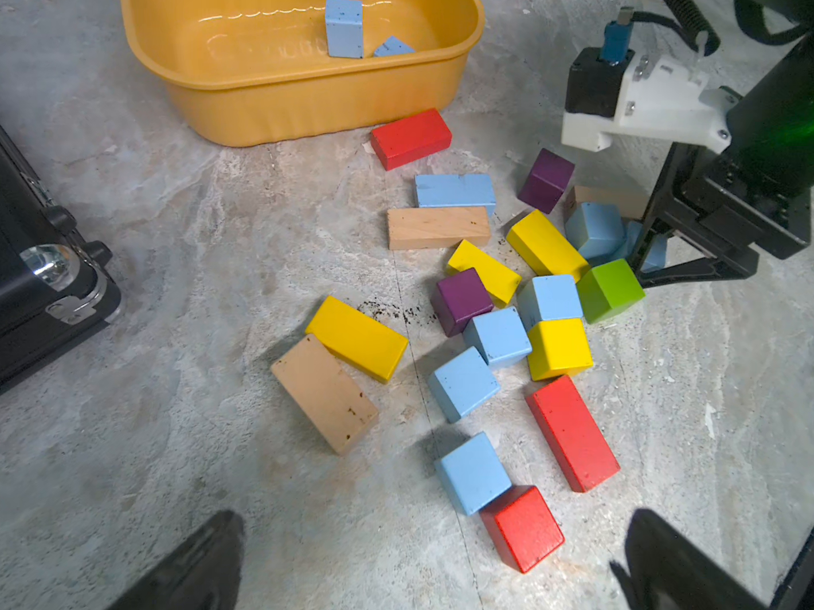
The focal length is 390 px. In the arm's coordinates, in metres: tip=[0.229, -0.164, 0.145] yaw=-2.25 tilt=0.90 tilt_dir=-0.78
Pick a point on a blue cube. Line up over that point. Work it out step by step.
Blue cube: pixel (472, 473)
Where the gripper would land: (402, 502)
Gap right in the image ≈ 0.036 m
Gap up in the image ≈ 0.013 m
Image right, in the arm's axes = (cos(yaw), sin(yaw)) = (cos(-2.25), sin(-2.25)) = (-0.628, -0.778)
Image up, in the arm's axes = (-sin(yaw), cos(yaw)) = (0.778, -0.628)
Move = gap right × image right + gap up × image up = 0.036 × (-0.628, -0.778) + 0.013 × (0.778, -0.628) = (-0.012, -0.036) m
New position = tip + move = (0.229, -0.164) + (-0.012, -0.036) = (0.217, -0.200) m
Distance to move = √((-0.012)² + (-0.036)²) = 0.038 m
Lined up before the move (within 0.02 m)? 0.038 ≥ 0.02, so no
